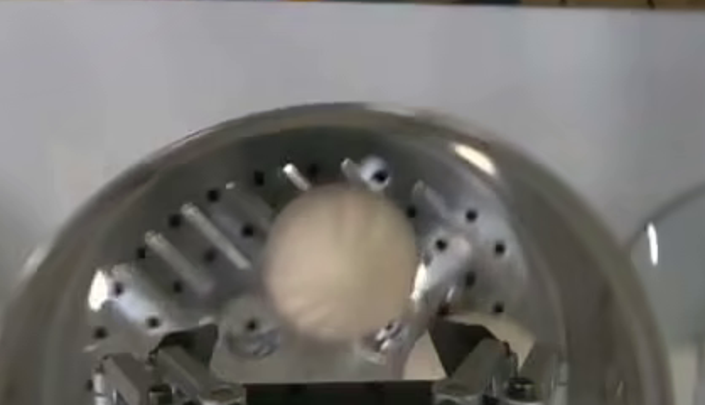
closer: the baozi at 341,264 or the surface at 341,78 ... The baozi at 341,264
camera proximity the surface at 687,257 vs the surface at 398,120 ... The surface at 398,120
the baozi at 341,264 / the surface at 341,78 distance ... 22.4cm
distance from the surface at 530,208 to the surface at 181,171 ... 17.1cm
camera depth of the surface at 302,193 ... 28.2cm
